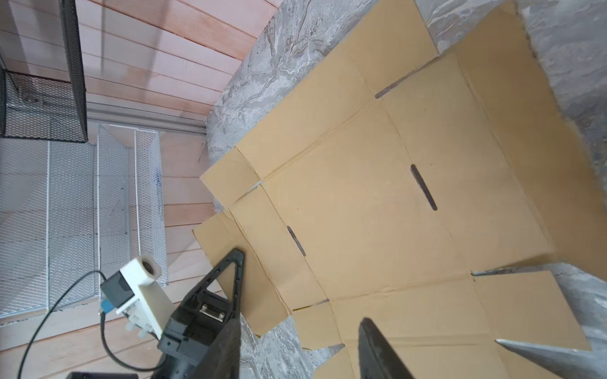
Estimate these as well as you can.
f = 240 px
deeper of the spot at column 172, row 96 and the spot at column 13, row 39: spot at column 172, row 96
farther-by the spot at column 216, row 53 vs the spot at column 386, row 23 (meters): 0.317
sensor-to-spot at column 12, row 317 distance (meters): 0.432
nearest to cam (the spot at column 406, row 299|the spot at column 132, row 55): spot at column 406, row 299
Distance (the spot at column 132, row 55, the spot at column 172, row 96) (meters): 0.134
